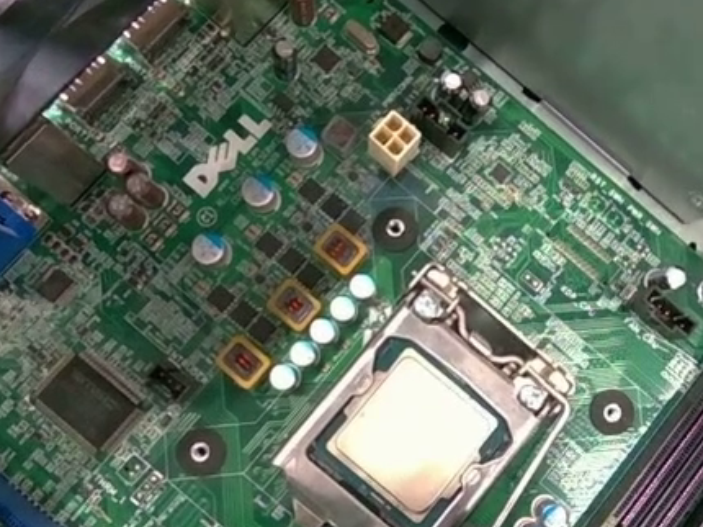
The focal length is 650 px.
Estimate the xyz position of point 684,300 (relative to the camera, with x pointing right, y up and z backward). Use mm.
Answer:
(92, -10, -170)

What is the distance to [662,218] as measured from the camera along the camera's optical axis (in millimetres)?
184

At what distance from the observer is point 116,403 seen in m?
0.167

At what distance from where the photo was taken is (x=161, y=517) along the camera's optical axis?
0.163 m

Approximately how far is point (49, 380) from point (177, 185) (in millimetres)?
59

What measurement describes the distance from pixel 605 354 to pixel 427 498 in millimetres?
62

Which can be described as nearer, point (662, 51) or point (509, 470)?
point (662, 51)

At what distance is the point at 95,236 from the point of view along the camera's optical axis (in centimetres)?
17.7

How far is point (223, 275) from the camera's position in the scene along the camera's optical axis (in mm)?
175

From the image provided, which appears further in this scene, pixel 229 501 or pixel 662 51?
pixel 229 501

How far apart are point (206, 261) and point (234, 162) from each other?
30 mm

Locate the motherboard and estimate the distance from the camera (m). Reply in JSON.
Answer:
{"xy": [550, 236], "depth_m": 0.174}

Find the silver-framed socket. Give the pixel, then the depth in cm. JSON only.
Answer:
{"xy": [339, 503], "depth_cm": 15.9}

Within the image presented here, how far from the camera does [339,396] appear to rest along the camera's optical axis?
163 mm

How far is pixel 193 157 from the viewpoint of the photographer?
0.181 m

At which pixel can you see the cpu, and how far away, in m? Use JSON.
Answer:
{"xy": [416, 436], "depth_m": 0.160}

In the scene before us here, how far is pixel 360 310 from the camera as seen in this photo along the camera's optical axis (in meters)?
0.171

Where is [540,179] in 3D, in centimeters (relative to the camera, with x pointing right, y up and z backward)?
(5.3, 2.3, -17.8)

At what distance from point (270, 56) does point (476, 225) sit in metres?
0.073
